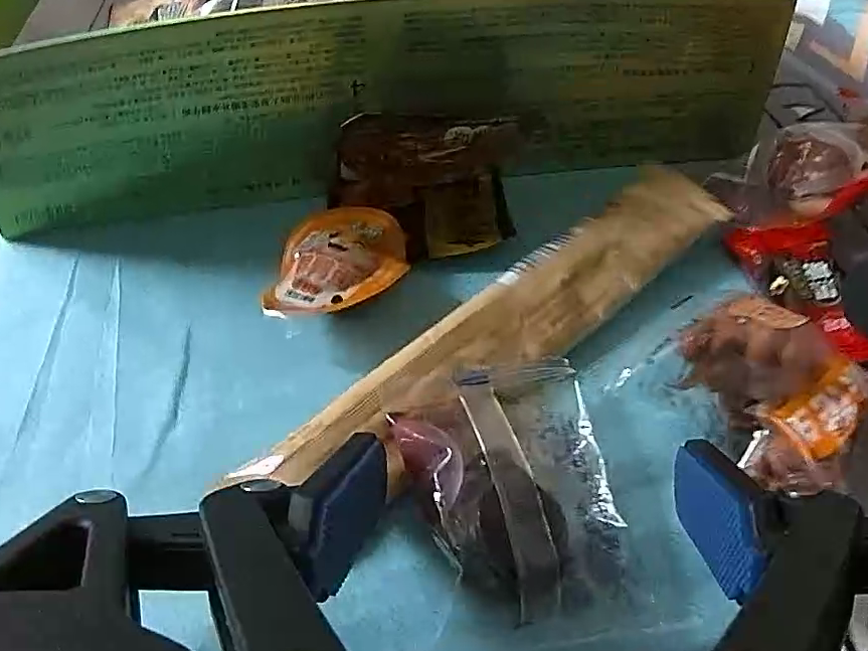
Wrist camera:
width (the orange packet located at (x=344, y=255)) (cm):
3.4
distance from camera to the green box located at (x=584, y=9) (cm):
21.5
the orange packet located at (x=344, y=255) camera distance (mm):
196
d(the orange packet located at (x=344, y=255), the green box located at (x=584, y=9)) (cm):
10.0
